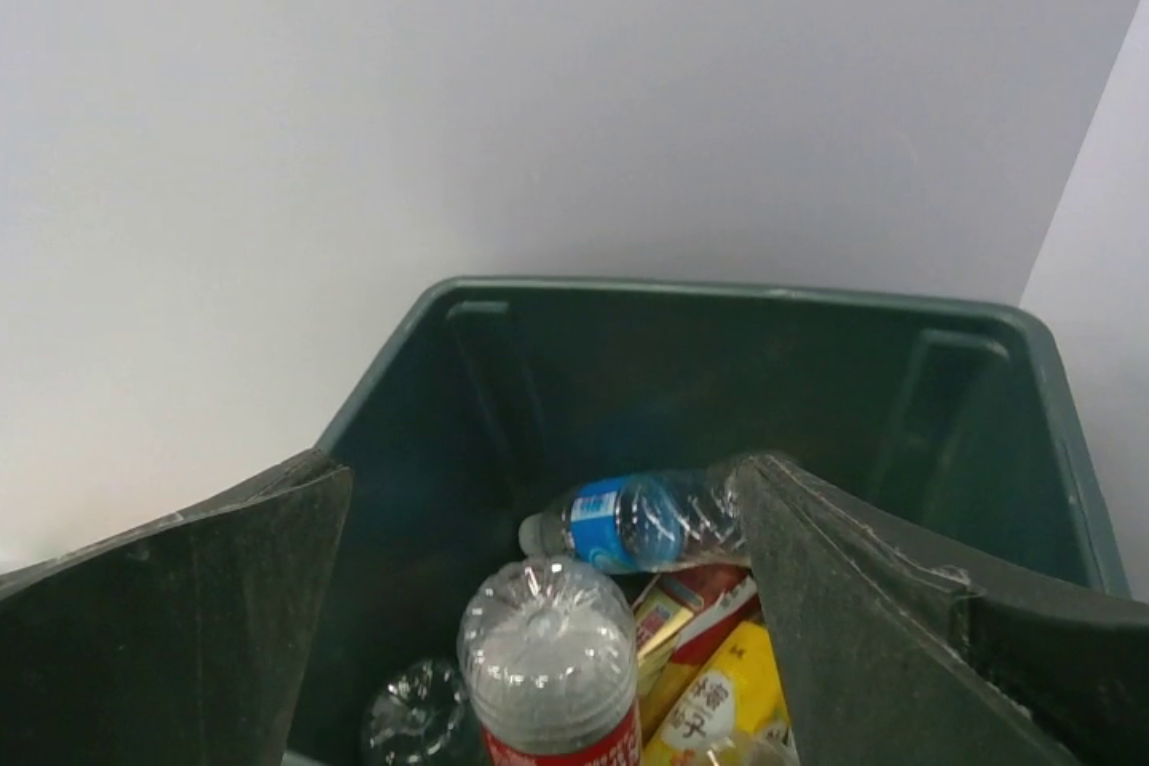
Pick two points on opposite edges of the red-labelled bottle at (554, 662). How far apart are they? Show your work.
Real size ≈ 6.6 cm
Edges: (461, 667), (636, 658)
Size in pixels = √((636 − 461)² + (667 − 658)²) = 175 px
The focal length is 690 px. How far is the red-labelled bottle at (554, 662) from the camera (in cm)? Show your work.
Depth = focal length × real size ÷ size in pixels = 690 × 6.6 ÷ 175 = 26.0 cm
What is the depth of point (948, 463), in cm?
36.3
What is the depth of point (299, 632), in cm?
12.3
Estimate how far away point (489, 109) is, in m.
0.373
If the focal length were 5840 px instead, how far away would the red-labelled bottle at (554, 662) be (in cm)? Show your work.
Depth = focal length × real size ÷ size in pixels = 5840 × 6.6 ÷ 175 = 220.3 cm
